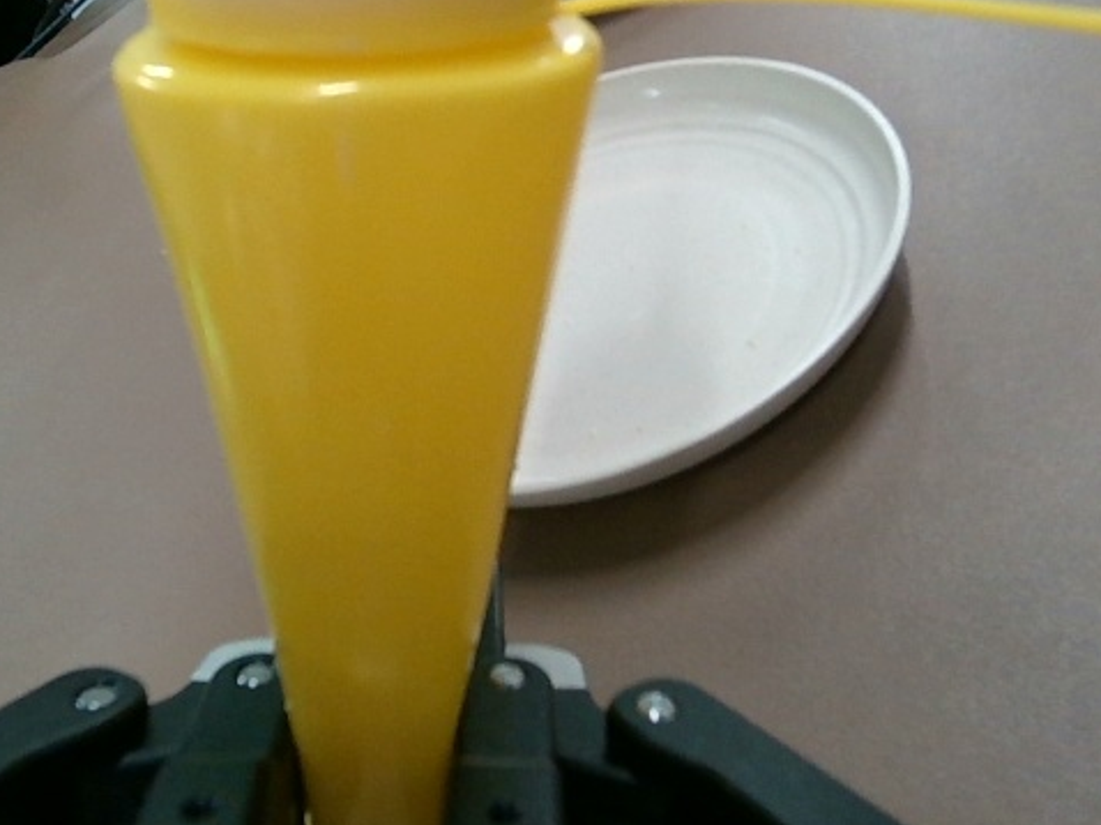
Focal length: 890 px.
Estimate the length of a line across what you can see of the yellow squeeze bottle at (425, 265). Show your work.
Physical size ≈ 3.1 cm
Edges: (191, 327), (559, 230)
Apparent size = sqrt((559 - 191)^2 + (327 - 230)^2) = 381 px
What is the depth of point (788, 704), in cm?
18.1
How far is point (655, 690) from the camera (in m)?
0.112
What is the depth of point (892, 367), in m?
0.229
